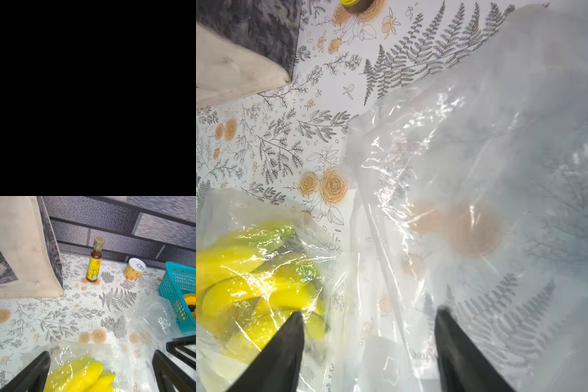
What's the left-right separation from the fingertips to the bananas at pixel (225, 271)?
13.2 cm to the left

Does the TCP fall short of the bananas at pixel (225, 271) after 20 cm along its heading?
no

